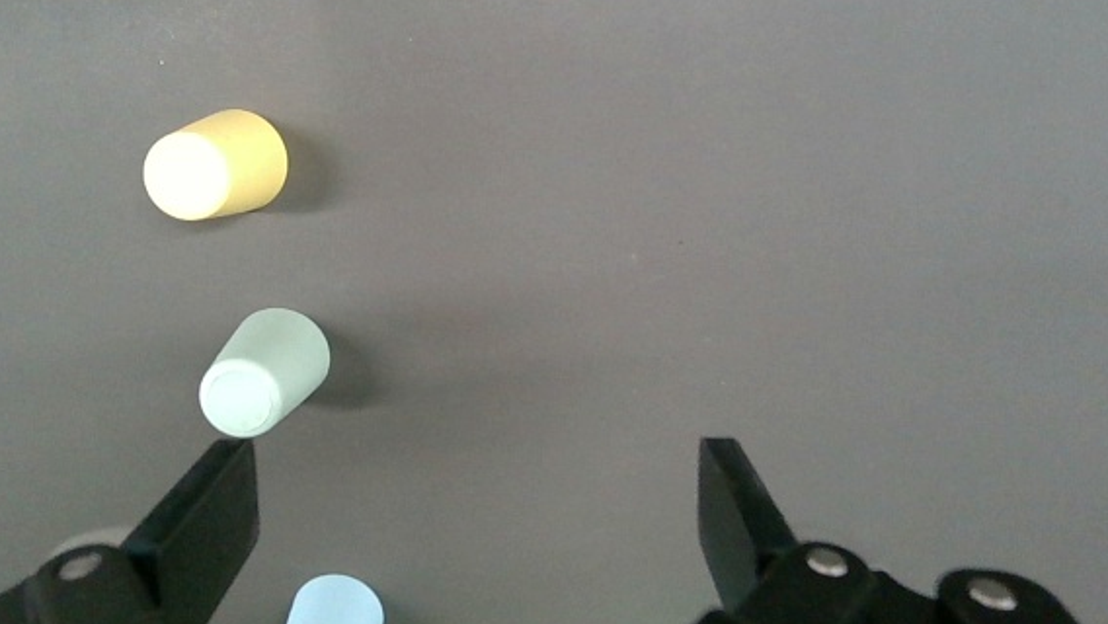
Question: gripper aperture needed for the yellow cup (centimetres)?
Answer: ~6.7 cm.

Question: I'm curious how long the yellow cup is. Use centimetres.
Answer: ~10.1 cm.

